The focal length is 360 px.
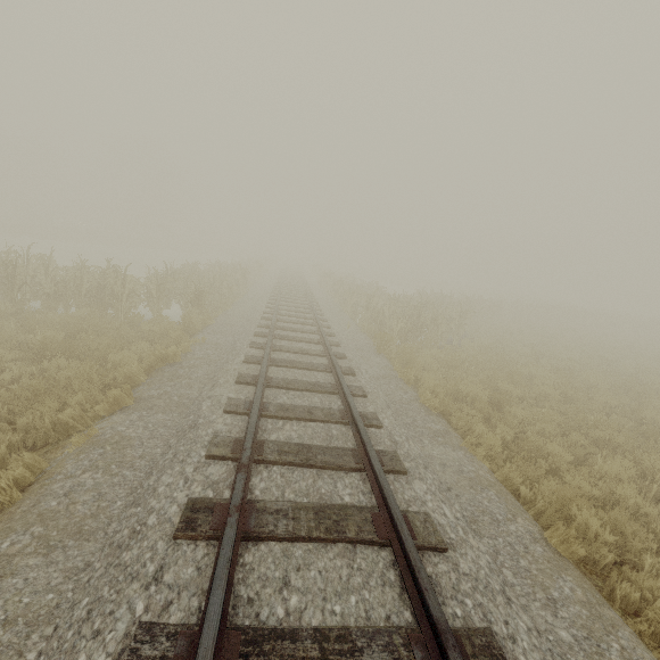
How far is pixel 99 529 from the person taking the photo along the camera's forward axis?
10.6 feet

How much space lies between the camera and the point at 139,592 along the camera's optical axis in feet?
8.46

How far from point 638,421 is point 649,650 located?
7.87m

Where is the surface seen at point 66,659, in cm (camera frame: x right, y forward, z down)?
(-160, 216, 200)

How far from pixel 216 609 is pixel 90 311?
10396 millimetres

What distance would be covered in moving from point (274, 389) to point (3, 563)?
422cm

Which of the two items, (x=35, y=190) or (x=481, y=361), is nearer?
(x=481, y=361)

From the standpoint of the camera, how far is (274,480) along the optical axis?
407cm

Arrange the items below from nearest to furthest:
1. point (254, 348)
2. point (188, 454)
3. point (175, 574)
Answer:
1. point (175, 574)
2. point (188, 454)
3. point (254, 348)

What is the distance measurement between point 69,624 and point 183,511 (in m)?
1.06

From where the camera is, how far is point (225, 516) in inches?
131

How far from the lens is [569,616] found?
3138 millimetres

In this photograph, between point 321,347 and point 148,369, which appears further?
point 321,347

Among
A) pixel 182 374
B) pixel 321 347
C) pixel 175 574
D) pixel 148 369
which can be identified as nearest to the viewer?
pixel 175 574

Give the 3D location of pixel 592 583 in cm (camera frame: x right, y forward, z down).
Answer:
(300, 413, 290)

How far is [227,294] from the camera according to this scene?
1588 centimetres

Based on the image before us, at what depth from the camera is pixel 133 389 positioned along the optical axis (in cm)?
655

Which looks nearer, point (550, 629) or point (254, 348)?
point (550, 629)

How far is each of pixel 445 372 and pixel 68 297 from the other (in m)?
12.1

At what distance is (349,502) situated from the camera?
3.91m

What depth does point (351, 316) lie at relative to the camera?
59.8ft

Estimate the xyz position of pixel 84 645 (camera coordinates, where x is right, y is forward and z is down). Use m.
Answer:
(-1.53, 2.23, 1.97)
